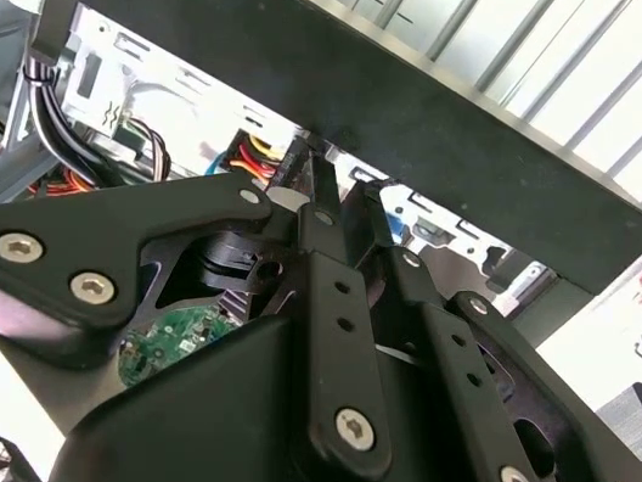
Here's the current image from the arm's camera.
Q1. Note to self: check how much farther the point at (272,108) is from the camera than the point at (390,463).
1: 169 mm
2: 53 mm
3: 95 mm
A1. 3

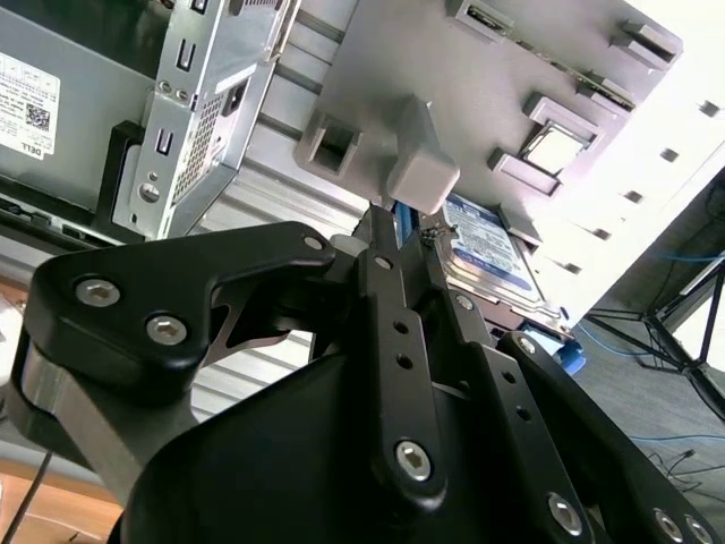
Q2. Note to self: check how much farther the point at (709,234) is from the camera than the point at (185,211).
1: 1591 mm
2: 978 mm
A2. 2

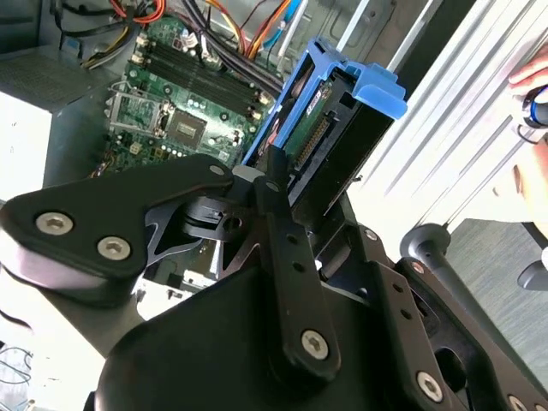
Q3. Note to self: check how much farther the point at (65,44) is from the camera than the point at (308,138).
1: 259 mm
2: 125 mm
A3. 1

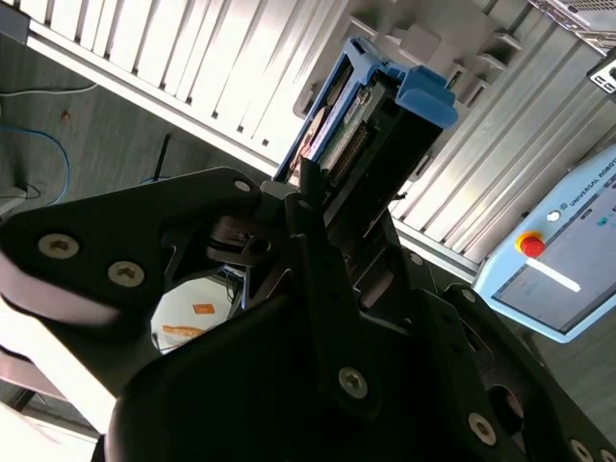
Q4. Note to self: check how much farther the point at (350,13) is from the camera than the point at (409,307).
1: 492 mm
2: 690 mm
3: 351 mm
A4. 3

